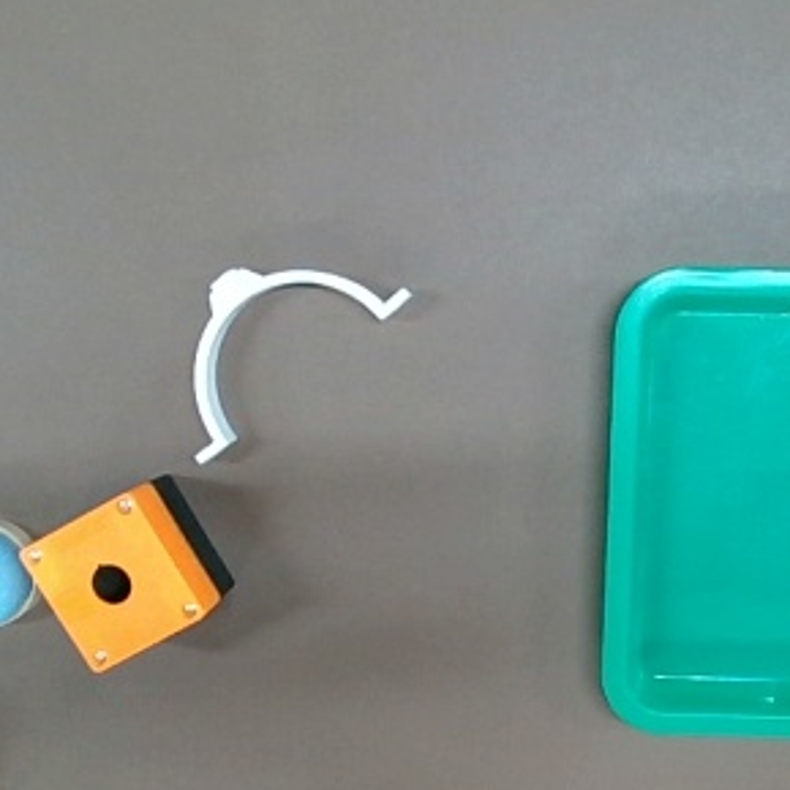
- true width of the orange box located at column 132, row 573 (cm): 8.7
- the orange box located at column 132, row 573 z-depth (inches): 22.0
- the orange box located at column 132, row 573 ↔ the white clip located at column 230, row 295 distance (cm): 15.9
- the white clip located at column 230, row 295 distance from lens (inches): 22.5
